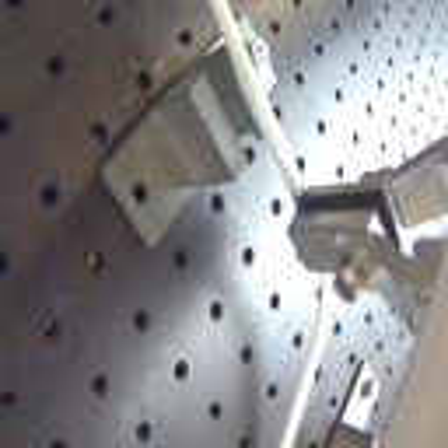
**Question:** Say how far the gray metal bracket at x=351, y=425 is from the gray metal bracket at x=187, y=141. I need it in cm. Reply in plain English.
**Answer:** Approximately 16.6 cm.

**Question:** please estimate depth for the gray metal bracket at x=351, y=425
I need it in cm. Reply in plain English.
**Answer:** It's about 20.7 cm away.

